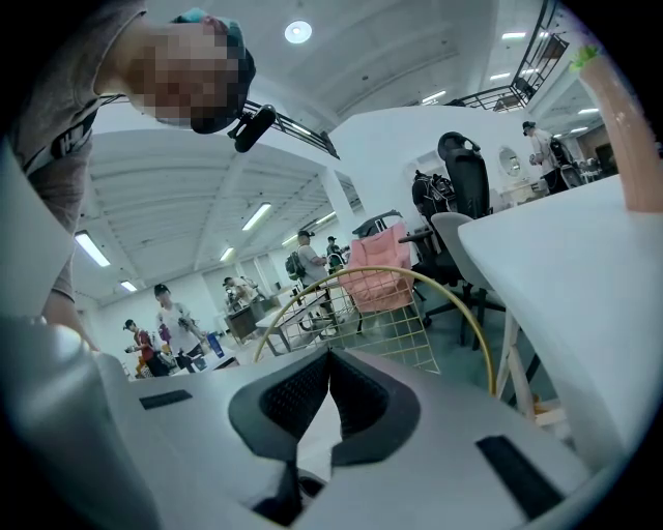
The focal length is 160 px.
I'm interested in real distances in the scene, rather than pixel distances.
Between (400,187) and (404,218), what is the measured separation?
2.062ft

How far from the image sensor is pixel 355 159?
3072mm

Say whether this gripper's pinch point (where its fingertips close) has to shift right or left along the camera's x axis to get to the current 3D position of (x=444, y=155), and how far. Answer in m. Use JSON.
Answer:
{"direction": "right", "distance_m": 0.553}

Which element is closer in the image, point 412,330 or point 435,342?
point 435,342

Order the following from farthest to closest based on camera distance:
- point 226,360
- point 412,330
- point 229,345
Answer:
point 229,345 > point 412,330 > point 226,360

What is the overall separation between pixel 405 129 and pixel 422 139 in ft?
1.323

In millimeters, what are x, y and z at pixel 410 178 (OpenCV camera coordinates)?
(1497, -1713, 2561)

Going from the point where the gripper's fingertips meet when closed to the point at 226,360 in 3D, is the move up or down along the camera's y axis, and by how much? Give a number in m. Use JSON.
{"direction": "down", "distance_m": 0.558}

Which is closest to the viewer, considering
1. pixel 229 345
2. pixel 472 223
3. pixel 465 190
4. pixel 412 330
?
pixel 472 223

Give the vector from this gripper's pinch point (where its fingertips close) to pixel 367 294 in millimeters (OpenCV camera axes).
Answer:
(289, 163, 1131)

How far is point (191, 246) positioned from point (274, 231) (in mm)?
2509

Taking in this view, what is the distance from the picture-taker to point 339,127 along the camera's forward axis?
3038 mm

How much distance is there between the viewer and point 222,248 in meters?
4.204

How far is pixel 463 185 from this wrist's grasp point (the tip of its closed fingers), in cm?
85.1

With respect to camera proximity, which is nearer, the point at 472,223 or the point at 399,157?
the point at 472,223

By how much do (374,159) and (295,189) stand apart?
1890mm

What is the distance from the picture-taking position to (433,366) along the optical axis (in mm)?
738

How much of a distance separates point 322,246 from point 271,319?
4758 millimetres

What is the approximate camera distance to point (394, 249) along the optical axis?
148.5 cm

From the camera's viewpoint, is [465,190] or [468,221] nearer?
[468,221]

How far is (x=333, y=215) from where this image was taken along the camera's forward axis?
5465 millimetres

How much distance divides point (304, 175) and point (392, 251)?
2.560m

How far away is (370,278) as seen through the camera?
1.488 meters

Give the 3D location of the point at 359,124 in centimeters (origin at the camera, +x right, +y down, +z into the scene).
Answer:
(62.5, -325.5, 277.2)

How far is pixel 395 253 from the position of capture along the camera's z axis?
146.8 cm

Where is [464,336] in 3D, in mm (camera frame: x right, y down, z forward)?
(821, 429, 749)

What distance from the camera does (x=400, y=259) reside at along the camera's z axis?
1088 millimetres
